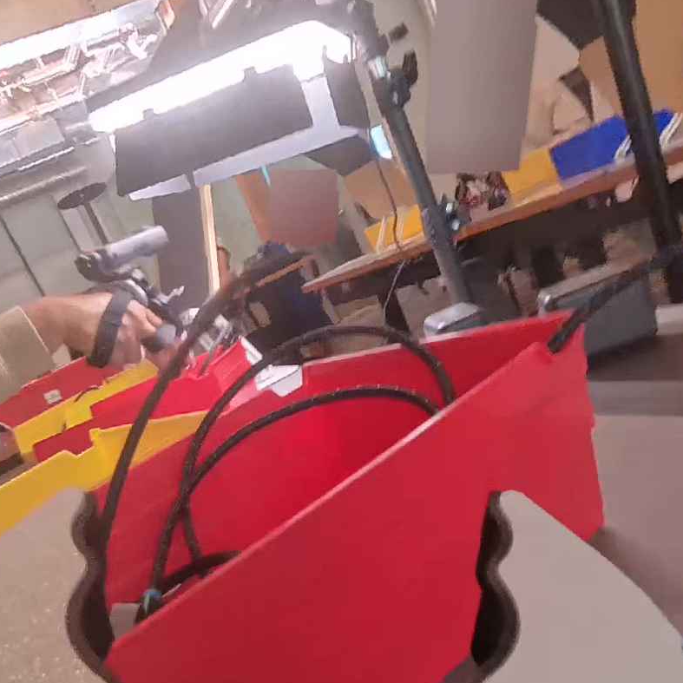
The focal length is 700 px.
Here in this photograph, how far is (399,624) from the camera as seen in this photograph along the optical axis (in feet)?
0.807

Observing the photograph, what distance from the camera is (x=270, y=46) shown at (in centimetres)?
80.1

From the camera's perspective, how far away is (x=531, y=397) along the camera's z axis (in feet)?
0.970

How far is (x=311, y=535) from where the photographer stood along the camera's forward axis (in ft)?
0.717

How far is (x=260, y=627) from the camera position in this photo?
8.09 inches

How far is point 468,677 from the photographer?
0.846 feet

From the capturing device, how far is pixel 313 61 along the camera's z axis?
0.800 m
